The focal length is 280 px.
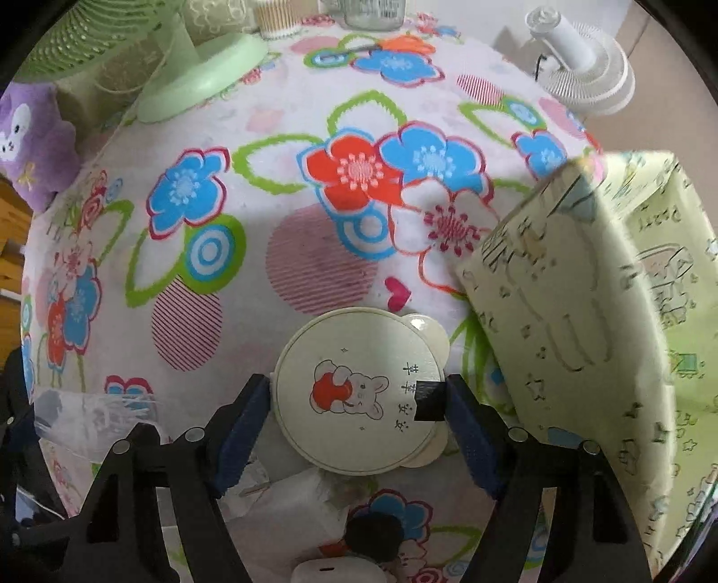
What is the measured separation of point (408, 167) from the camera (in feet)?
0.517

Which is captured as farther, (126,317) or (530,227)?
(126,317)

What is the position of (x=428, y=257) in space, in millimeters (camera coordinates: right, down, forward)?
(39, -27, 145)

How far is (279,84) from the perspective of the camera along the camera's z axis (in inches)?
7.19

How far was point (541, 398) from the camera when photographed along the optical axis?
91 millimetres

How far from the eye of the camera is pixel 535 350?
0.088 m

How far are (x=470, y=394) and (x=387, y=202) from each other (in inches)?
4.42

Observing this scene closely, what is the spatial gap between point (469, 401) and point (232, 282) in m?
0.132

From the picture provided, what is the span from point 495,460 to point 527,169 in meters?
0.196

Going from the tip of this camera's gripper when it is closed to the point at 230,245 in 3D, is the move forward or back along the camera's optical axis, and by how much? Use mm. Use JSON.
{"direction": "forward", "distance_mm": 19}

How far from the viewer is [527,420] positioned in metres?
0.106

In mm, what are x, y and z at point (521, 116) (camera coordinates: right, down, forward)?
(151, -175, 174)

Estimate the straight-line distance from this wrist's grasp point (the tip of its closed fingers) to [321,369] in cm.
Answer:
2.5

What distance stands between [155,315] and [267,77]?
9.26 inches

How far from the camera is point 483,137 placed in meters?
0.165

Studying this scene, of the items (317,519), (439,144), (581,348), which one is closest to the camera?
(581,348)

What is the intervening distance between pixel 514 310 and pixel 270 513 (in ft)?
0.413

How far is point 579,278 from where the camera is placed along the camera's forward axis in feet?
0.185

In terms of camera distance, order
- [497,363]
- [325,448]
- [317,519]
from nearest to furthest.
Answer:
[317,519]
[325,448]
[497,363]

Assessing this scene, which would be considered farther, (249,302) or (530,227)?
(249,302)

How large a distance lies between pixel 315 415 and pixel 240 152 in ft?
0.589

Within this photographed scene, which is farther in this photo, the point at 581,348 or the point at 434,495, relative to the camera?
the point at 434,495

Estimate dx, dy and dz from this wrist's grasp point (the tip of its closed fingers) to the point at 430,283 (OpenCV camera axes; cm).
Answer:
(3.8, -4.9, 1.2)

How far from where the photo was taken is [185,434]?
0.228ft

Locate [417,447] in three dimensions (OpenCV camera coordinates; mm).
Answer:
(26, 60, 106)

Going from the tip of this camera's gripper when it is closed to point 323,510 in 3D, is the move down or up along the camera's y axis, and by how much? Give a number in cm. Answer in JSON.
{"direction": "down", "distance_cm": 4.2}

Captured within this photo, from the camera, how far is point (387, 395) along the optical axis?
11.0cm
